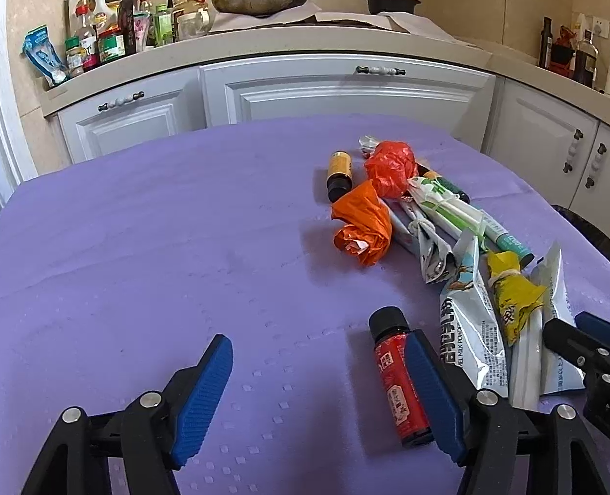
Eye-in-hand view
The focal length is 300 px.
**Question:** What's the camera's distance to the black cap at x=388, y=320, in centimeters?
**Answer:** 14

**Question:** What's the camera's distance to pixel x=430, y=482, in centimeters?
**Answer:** 9

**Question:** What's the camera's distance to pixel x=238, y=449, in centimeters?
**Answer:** 11

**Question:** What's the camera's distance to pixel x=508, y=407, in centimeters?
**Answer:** 6

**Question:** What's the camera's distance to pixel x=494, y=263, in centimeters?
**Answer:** 18

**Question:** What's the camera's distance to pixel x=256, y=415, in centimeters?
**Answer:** 12

